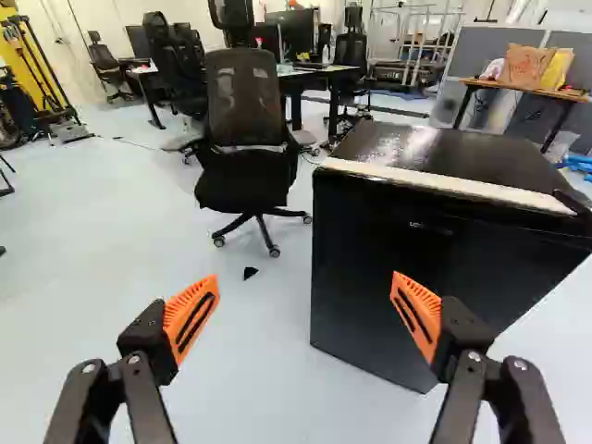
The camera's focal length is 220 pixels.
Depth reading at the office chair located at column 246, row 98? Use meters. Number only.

1.003

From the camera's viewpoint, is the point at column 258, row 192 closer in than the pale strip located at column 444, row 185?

No.

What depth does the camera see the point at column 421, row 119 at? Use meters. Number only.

3.628

